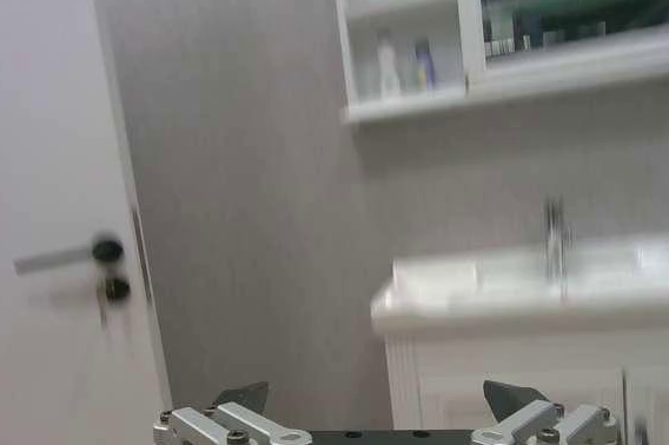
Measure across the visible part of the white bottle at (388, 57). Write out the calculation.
True size ≈ 15.4 cm
Edges: (386, 30), (391, 96)
Size in pixels = √((391 − 386)² + (96 − 30)²) = 66 px
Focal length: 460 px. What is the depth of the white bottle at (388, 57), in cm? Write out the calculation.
Distance from the camera = focal length × true size / size in pixels = 460 × 15.4 / 66 = 107.3 cm
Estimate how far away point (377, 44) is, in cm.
110.9
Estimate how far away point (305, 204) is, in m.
1.235
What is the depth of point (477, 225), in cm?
115.4
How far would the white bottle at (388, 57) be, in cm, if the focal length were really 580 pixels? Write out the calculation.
Distance from the camera = focal length × true size / size in pixels = 580 × 15.4 / 66 = 135.3 cm
